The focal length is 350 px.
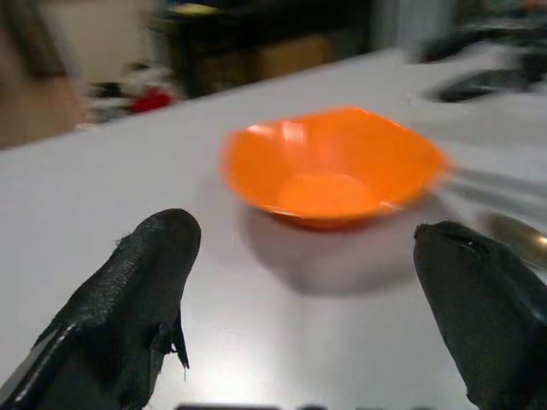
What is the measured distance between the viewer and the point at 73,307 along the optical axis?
0.203 feet

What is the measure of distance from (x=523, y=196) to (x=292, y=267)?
233 millimetres

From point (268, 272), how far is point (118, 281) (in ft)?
0.718

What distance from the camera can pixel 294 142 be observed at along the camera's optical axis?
1.249 feet

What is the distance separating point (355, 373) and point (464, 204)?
201 mm

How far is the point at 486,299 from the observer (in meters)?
0.071

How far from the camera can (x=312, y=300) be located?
0.838 feet

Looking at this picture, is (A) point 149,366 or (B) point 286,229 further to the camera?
(B) point 286,229

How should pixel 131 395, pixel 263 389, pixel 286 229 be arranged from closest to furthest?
pixel 131 395
pixel 263 389
pixel 286 229

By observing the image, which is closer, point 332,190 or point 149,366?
point 149,366

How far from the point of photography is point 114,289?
0.063m

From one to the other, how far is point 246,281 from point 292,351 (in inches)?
2.68

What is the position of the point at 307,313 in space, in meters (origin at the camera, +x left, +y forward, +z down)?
(-0.020, 0.248, 0.077)

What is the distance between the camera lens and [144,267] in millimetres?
68

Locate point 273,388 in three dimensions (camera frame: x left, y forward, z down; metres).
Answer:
(0.004, 0.210, 0.111)

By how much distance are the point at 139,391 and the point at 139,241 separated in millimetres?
30

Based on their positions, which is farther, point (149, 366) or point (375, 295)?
point (375, 295)

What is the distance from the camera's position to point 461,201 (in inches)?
13.01

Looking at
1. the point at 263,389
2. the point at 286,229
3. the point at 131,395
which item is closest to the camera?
the point at 131,395

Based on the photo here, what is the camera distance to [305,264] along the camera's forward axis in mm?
282

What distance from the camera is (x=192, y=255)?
9.7 centimetres

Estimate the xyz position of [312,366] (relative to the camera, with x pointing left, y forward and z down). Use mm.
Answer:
(-21, 217, 101)

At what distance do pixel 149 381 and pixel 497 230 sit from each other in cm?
30.7
